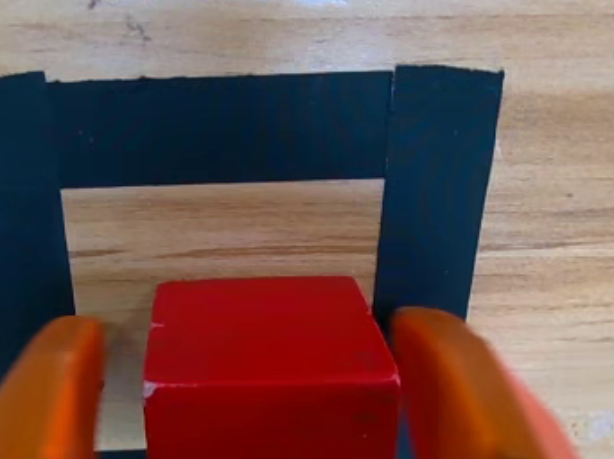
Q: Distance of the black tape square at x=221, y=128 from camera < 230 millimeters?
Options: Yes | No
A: Yes
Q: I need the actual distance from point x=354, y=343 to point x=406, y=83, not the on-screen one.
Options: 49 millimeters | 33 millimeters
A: 49 millimeters
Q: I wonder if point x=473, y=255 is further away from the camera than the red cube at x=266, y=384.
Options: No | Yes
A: Yes
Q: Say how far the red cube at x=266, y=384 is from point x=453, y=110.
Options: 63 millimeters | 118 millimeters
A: 63 millimeters
